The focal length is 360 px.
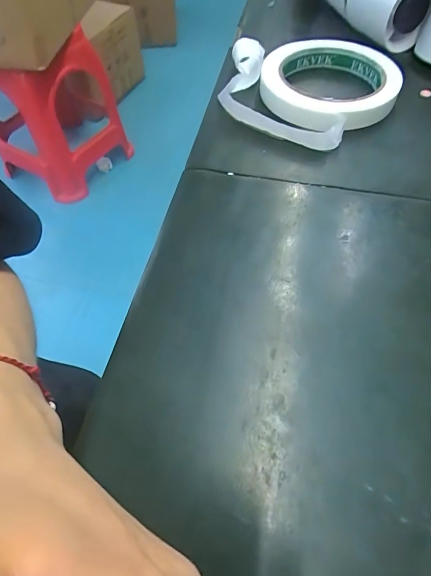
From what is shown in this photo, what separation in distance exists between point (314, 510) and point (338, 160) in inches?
8.38

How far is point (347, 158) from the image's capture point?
253 millimetres

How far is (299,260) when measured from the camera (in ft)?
0.670

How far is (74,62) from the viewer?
1.070 metres

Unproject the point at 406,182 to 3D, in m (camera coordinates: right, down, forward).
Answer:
(0.123, -0.068, 0.236)

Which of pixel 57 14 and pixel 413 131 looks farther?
pixel 57 14

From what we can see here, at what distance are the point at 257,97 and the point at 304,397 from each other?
9.61 inches

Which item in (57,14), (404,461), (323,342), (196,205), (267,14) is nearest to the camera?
(404,461)

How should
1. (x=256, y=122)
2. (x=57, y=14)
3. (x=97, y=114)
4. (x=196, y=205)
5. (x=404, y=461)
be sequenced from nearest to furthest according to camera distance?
(x=404, y=461) → (x=196, y=205) → (x=256, y=122) → (x=57, y=14) → (x=97, y=114)

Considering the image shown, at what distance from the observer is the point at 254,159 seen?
0.261m

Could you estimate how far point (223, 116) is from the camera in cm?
28.3

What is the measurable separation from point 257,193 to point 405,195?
0.094 metres

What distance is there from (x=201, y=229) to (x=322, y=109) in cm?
12.9

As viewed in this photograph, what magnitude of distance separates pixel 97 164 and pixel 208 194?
117.1 cm

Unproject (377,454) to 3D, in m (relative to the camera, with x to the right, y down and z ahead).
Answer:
(0.067, 0.068, 0.151)

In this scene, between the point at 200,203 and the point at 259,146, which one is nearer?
the point at 200,203

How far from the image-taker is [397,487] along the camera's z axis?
0.144 metres

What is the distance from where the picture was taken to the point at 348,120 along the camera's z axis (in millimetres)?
256

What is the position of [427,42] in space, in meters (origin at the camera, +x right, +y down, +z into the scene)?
(0.176, -0.204, 0.303)

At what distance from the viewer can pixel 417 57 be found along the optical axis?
0.311 m

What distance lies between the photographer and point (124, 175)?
1.337m

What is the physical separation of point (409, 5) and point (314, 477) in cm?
35.5
